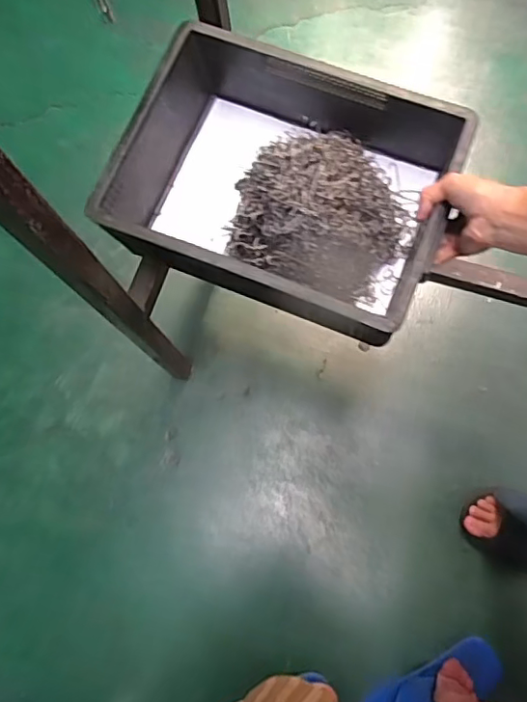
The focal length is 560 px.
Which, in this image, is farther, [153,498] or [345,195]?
[153,498]

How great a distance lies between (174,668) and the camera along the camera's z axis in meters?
0.95

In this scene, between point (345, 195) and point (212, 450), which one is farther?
point (212, 450)

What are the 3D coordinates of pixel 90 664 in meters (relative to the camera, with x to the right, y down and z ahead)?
(-0.272, 0.498, 0.958)

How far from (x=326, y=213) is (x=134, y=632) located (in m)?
0.77

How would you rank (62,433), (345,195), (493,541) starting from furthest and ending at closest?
(62,433)
(493,541)
(345,195)

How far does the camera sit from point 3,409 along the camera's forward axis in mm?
1077

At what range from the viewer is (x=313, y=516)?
3.134ft

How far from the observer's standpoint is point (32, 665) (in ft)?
3.14

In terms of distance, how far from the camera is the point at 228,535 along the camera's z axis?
97.4cm

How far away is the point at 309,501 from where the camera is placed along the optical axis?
96.3 centimetres

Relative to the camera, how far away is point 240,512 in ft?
3.20

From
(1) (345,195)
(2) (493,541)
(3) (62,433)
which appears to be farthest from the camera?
(3) (62,433)

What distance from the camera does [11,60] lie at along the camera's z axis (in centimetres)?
125.6

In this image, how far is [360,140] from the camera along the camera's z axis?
65.4 cm

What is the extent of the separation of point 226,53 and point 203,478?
2.212ft

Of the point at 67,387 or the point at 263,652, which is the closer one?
the point at 263,652

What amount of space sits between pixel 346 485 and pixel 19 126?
0.98m

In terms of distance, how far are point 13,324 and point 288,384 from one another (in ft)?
1.74

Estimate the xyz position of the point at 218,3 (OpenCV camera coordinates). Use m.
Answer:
(-0.053, -0.413, 0.641)

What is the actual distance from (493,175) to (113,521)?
3.280 feet

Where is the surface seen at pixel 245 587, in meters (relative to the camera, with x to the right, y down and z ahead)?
(-0.026, 0.387, 0.955)

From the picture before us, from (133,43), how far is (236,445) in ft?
2.98
